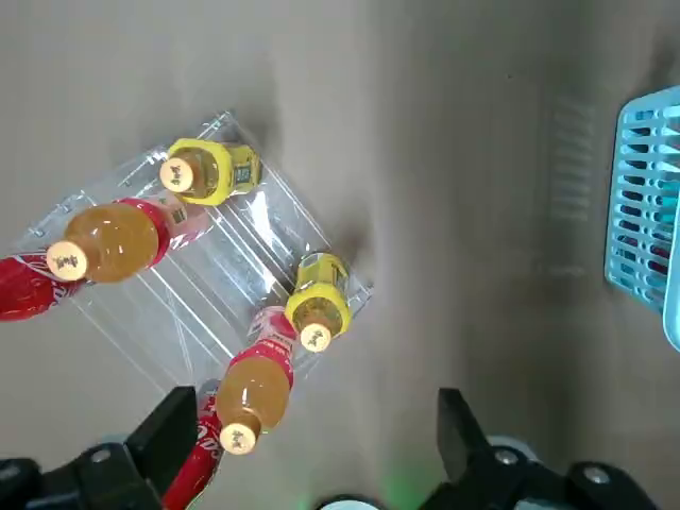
How far is the orange drink @ (256, 389) in front of your fingers, counting only the gripper's forward direction? Answer in a sentence.
Projected onto the approach axis, the distance from the fingertips to the orange drink @ (256, 389) comes to 193 mm.
The orange drink @ (256, 389) sideways from the fingers: how far? Answer in a sentence.
Taken left-right from the claw, the orange drink @ (256, 389) is located 70 mm left.
Lateral shift needed to align the end effector with the yellow bottle @ (316, 309)? Answer in a sentence.
The lateral shift required before the jaws line up with the yellow bottle @ (316, 309) is 21 mm left.
Would the yellow bottle @ (316, 309) remain out ahead of the end effector after it moves 440 mm forward? Reply YES or NO.
NO
